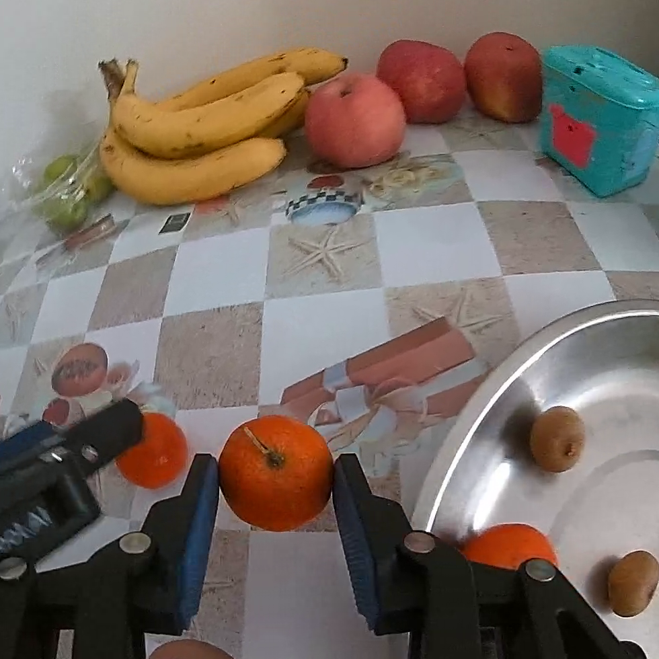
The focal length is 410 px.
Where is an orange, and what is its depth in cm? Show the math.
Location: (274, 463)
Endpoints: (275, 415), (275, 530)
Size in the image = 530 - 415 = 115 px
True size: about 3.6 cm
Depth = focal length * true size / size in the image = 410 * 3.6 / 115 = 12.8 cm
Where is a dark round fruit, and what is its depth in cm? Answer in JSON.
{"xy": [559, 433], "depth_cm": 12.9}
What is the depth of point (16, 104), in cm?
35.0
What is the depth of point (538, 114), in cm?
24.1
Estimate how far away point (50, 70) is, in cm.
31.9
